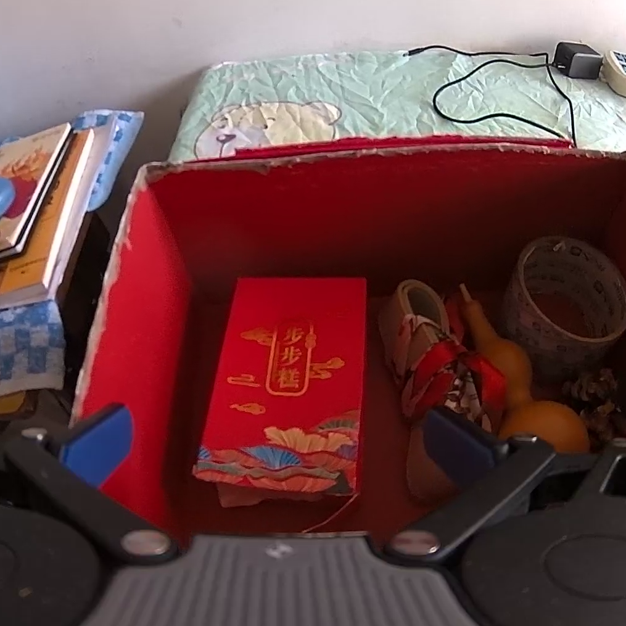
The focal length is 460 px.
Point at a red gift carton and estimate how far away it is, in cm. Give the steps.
Location: (284, 417)
Edge pixels: (213, 387), (362, 395)
Size in the image = √((362 − 213)² + (395 − 387)²) = 149 px
Real size ≈ 8.0 cm
Distance from the camera = focal length × real size / size in the image = 460 × 8.0 / 149 = 24.7 cm
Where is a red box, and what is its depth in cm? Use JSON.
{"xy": [441, 216], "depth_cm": 25.5}
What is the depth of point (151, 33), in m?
0.539
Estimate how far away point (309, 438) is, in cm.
22.4
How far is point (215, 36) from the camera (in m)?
0.550
